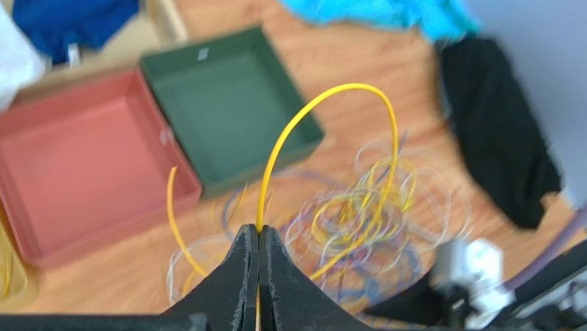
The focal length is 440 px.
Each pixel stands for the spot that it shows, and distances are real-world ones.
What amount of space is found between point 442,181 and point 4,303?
1.972ft

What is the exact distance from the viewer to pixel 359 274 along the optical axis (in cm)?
58.2

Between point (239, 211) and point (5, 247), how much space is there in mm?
277

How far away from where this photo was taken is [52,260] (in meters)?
0.439

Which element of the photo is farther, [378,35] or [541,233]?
[378,35]

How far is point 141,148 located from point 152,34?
0.606 feet

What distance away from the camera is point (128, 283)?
0.491 metres

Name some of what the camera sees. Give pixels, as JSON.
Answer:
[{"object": "thin yellow cable", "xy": [329, 92]}]

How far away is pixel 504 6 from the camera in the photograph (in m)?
0.819

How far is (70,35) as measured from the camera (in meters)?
0.557

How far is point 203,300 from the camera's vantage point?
0.083 m

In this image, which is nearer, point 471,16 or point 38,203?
point 38,203

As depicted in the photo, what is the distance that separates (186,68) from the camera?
62.0 centimetres

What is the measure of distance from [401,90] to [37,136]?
552 mm

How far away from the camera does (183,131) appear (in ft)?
1.942

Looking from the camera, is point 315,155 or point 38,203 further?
point 315,155

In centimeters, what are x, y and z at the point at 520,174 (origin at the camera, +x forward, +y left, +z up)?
(71.7, -35.8, -1.5)

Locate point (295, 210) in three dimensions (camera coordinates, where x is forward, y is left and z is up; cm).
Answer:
(59.5, -0.1, -6.1)
